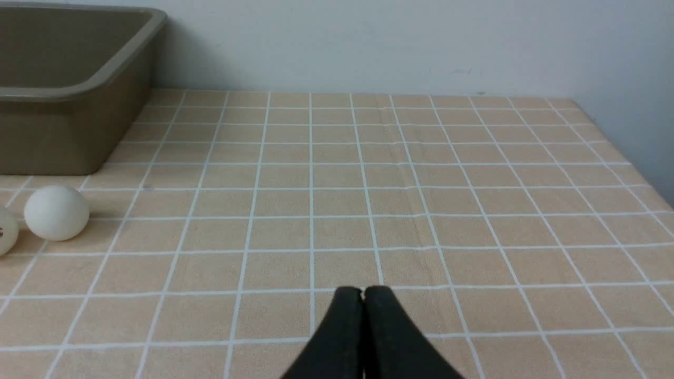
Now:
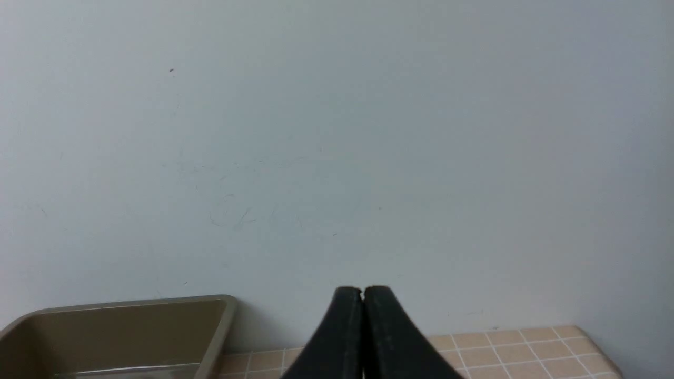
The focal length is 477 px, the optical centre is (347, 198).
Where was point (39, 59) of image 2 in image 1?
out of view
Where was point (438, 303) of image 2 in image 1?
[420, 53]
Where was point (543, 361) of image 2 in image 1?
[532, 126]
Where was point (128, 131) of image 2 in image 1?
out of view
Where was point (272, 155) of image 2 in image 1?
out of view
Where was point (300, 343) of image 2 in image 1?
[247, 87]
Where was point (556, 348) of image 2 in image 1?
[548, 116]
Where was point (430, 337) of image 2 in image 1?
[404, 95]
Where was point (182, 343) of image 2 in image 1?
[96, 65]
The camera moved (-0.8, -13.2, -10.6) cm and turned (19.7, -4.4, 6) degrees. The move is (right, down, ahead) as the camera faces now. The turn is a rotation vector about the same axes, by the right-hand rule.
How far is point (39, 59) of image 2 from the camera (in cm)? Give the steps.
In image 1: out of view, so can't triangulate
Depth ≈ 56.7 cm
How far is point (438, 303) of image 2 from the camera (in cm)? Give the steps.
In image 1: (420, 53)
Lens distortion: small
Corrected for the turn = (420, 53) rotated by (-19.7, 4.4, -6) degrees = (447, 212)
Disparity in y = 212 - 303 = -91 px
Pixels from centre = 212 - 198 = 14 px
Depth = (focal length · move down - pixels from centre · move ahead) / disparity = (477 · (-13.2) - 14 · (-10.6)) / (-91) = (-6296.4 - (-148.4)) / (-91) = -6148 / (-91) = 67.6 cm
